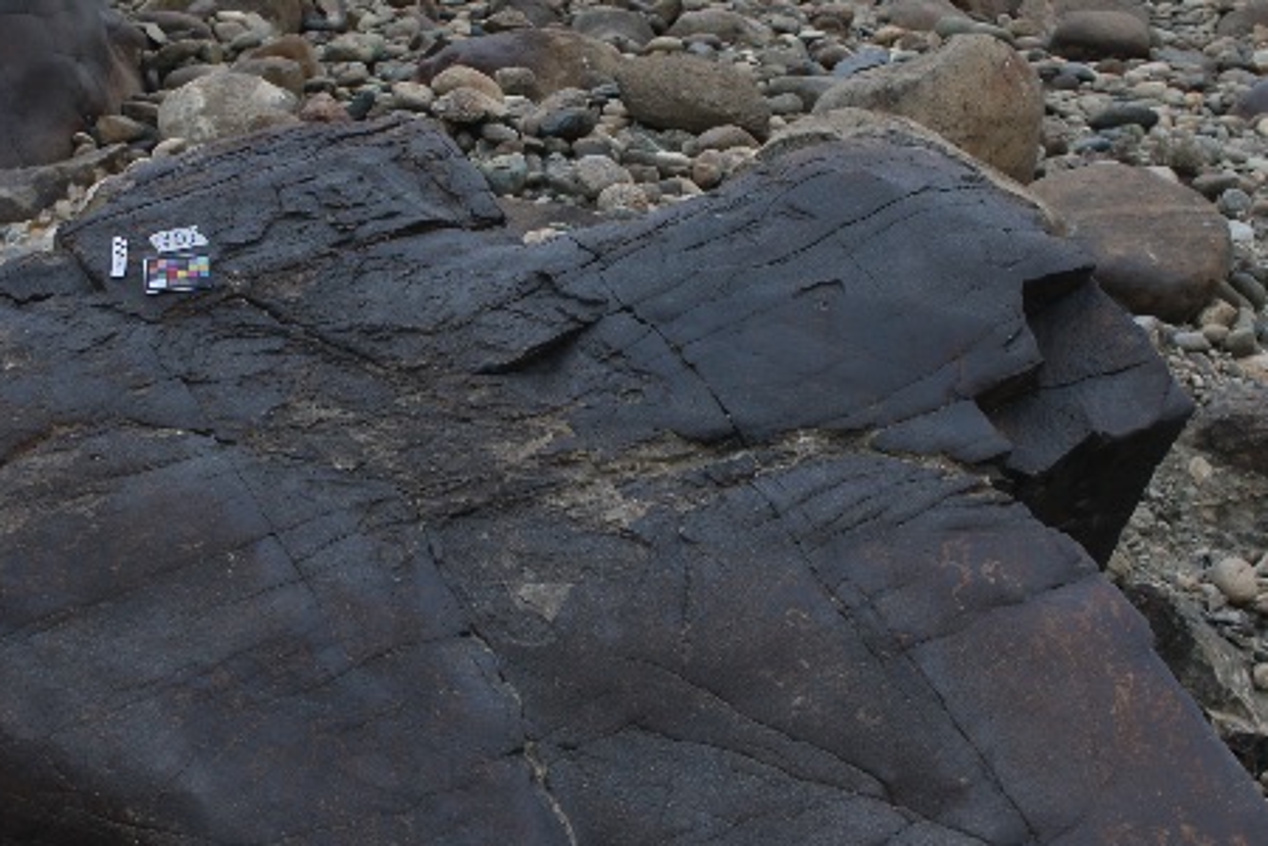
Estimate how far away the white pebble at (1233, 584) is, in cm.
642.6
